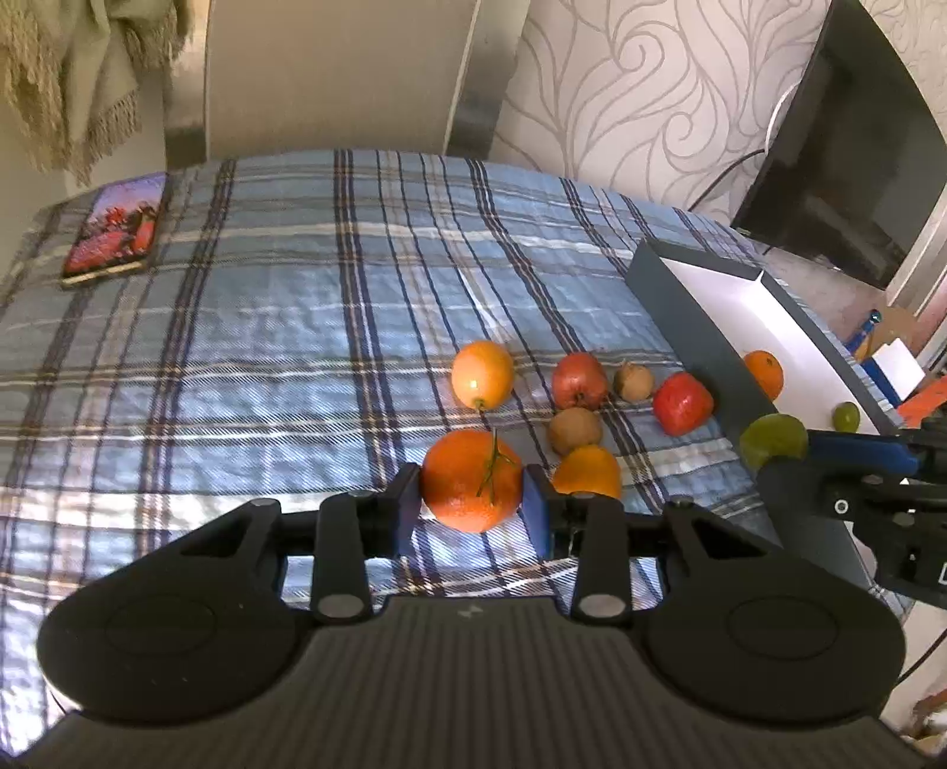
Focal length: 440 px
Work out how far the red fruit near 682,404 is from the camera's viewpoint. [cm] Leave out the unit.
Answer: 22.1
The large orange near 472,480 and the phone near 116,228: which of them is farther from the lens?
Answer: phone
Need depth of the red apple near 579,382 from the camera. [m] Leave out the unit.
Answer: 0.218
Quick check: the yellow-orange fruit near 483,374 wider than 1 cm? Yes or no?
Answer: Yes.
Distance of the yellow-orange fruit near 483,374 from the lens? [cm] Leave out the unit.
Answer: 20.5
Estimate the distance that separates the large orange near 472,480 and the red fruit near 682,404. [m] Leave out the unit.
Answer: 0.143
